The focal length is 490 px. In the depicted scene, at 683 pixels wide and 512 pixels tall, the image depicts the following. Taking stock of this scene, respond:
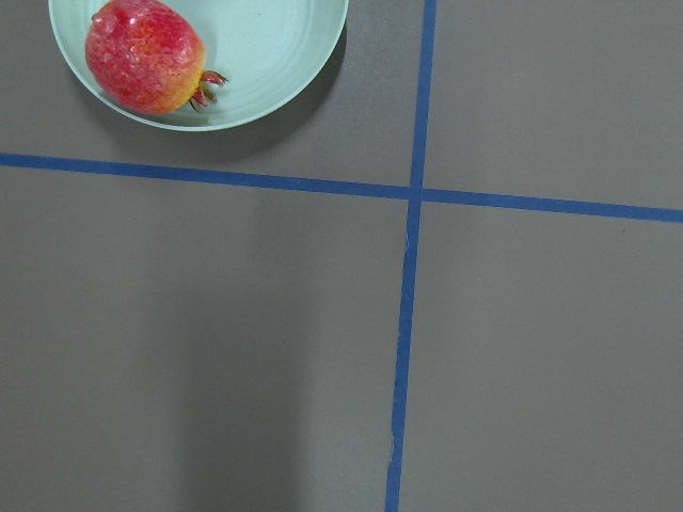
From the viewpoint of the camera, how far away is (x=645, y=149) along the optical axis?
393mm

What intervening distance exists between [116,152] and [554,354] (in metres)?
0.380

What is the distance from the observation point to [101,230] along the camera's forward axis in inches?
15.27

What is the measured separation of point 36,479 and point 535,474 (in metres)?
0.382

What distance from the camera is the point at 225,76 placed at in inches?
15.34

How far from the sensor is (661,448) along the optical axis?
1.241ft

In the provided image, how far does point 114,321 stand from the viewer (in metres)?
0.383

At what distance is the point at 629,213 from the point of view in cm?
39.0

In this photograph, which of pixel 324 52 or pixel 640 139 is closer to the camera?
pixel 324 52

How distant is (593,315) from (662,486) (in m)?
0.141

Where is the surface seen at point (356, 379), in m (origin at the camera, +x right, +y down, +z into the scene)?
(0.012, 0.097, 0.381)

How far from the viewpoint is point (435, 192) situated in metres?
0.390

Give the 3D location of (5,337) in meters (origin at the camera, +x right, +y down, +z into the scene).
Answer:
(-0.262, 0.065, 0.382)

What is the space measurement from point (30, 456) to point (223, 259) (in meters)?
0.211

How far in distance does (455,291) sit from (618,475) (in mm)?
188

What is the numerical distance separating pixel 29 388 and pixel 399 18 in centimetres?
41.4

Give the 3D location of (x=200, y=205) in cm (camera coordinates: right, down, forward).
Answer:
(-11.2, -3.9, 38.9)

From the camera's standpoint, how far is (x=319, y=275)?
0.386m

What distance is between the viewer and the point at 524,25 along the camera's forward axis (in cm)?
40.0
